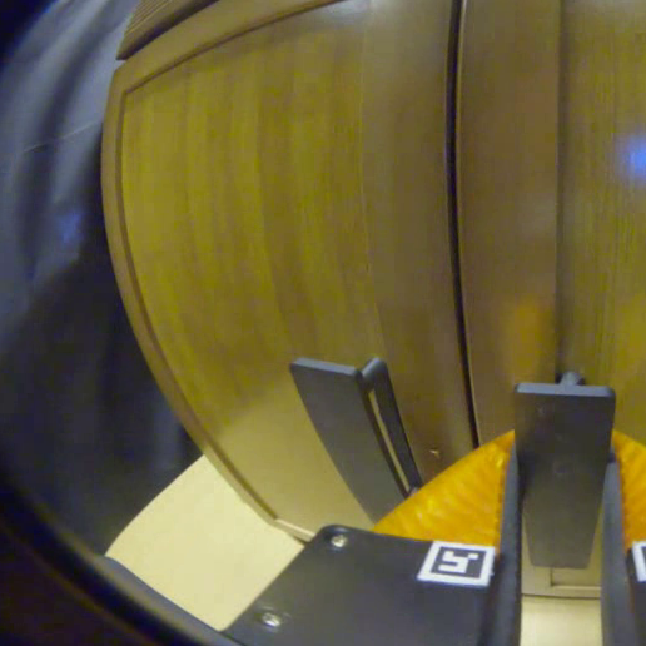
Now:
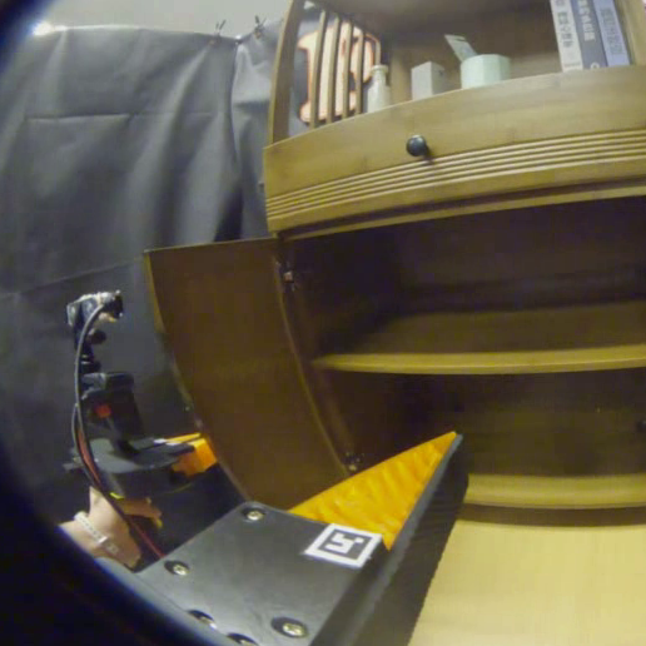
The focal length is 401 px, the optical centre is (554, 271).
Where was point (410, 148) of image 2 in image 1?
moved
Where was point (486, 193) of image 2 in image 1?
moved
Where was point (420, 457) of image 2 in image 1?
moved
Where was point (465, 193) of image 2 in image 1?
moved
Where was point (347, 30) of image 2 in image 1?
out of view
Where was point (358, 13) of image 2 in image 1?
out of view
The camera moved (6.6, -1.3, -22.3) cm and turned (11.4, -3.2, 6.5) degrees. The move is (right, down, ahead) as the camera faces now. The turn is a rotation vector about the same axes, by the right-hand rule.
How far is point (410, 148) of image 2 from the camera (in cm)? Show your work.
Same point in image 1: it moved, so can't triangulate
Estimated depth ≈ 21.4 cm
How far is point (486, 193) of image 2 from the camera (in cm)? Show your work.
Same point in image 1: it moved, so can't triangulate
Estimated depth ≈ 22.1 cm
